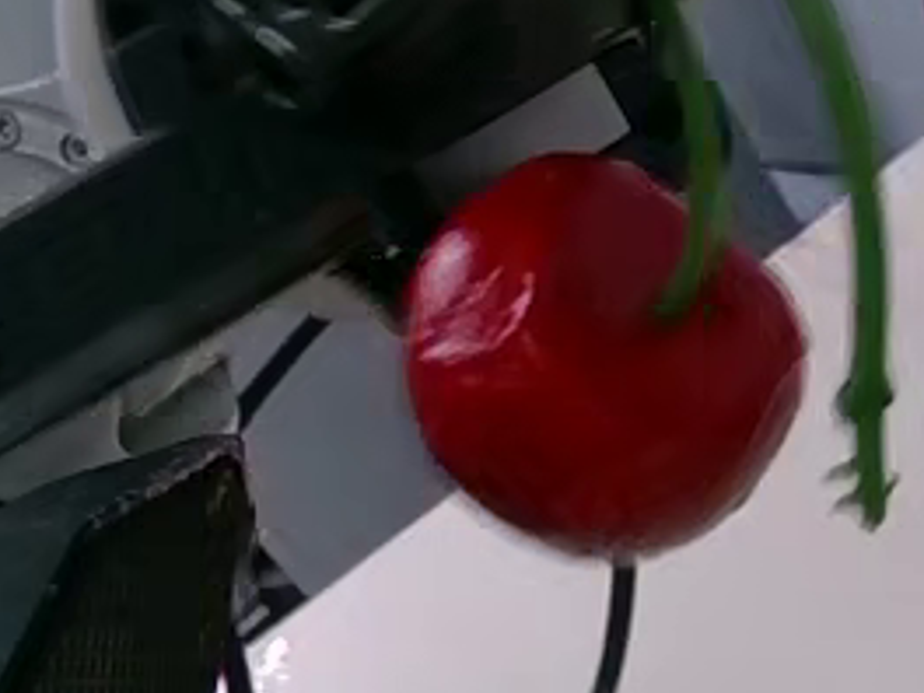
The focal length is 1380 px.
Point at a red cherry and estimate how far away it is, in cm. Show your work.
Position in the image: (610, 428)
Endpoints: (435, 239), (750, 484)
Size in pixels = √((750 - 435)² + (484 - 239)²) = 399 px
Physical size ≈ 2.6 cm
Distance = focal length × physical size / size in pixels = 1380 × 2.6 / 399 = 9.0 cm
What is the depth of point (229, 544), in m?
0.091
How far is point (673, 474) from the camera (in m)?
0.086
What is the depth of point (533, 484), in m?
0.086
